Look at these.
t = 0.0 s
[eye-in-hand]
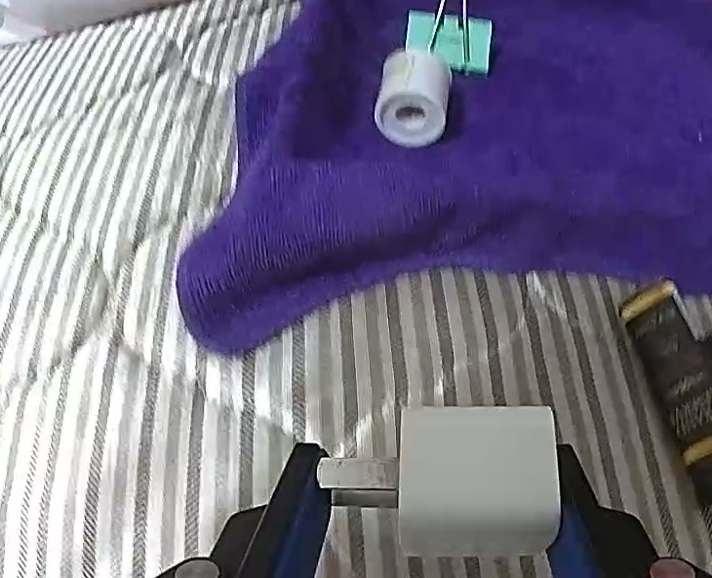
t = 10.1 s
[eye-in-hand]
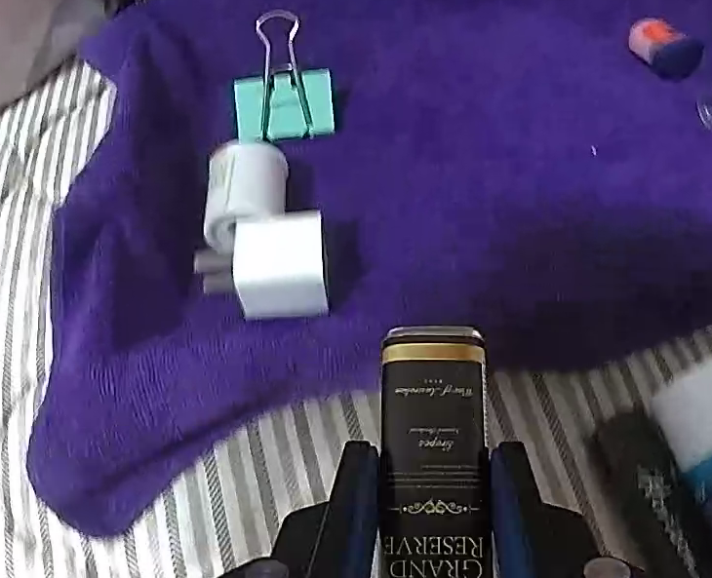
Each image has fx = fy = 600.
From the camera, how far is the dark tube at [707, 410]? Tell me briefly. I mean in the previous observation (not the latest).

Looks like 16.2 centimetres.

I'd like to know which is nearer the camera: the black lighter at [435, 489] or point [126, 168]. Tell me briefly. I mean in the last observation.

The black lighter at [435, 489], it seems.

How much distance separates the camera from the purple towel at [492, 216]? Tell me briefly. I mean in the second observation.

That's 22.3 centimetres.

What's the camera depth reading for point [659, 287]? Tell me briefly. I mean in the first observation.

Point [659, 287] sits about 18.7 centimetres away.

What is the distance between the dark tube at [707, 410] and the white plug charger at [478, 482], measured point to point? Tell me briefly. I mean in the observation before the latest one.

About 11.2 centimetres.

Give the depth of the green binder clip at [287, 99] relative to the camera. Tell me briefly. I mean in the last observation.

I'd say 24.3 centimetres.

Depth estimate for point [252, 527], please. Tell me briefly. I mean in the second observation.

Roughly 17.0 centimetres from the viewpoint.

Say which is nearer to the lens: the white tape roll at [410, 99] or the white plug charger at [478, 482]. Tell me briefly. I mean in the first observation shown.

the white plug charger

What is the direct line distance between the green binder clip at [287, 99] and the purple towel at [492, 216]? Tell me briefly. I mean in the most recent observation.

Estimated: 9.8 centimetres.

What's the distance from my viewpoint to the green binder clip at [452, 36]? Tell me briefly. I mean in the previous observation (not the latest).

Maybe 26.9 centimetres.

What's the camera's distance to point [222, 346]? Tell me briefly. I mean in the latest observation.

16.0 centimetres, roughly.

